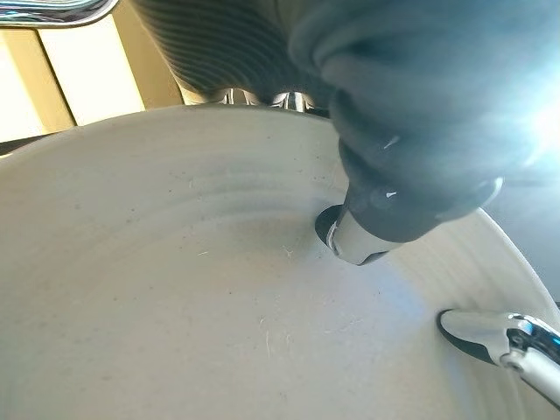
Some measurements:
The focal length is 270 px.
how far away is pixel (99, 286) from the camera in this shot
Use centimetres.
8.2 centimetres from the camera.
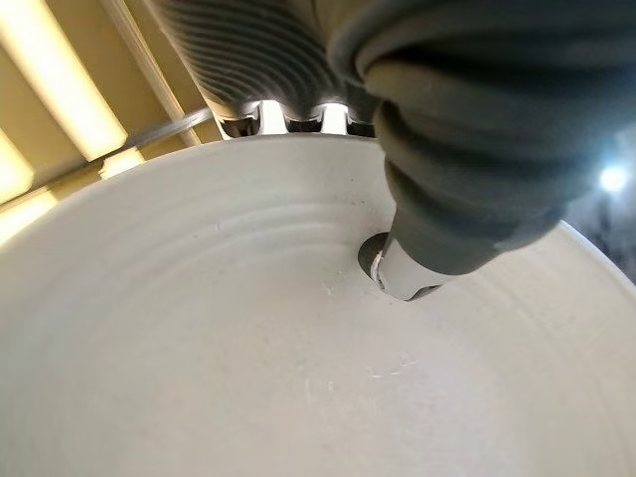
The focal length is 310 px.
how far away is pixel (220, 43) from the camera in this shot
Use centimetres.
7.6 centimetres from the camera.
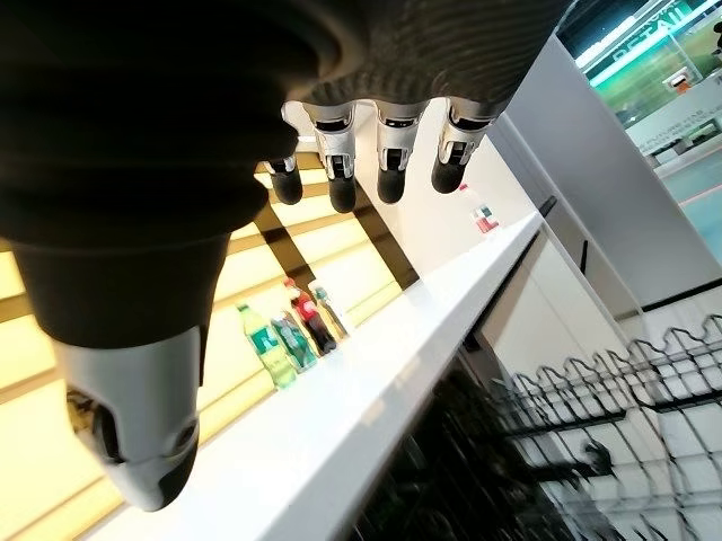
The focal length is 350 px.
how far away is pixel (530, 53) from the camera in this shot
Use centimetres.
7.9 centimetres from the camera.
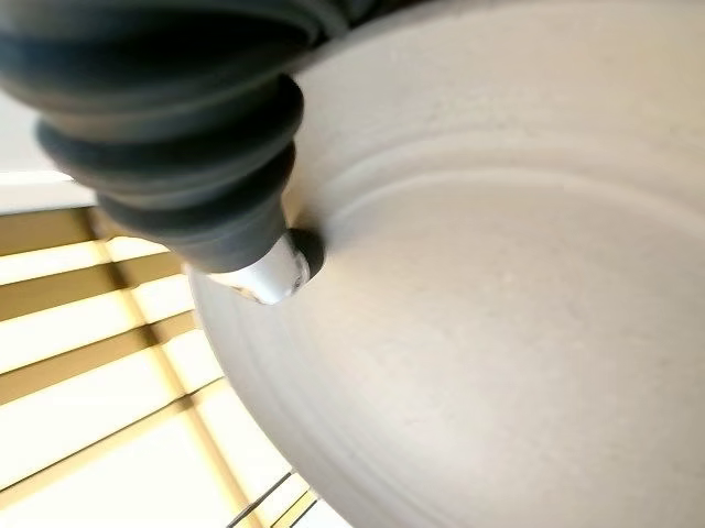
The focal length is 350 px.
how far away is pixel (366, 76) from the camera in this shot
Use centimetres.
8.5 centimetres from the camera.
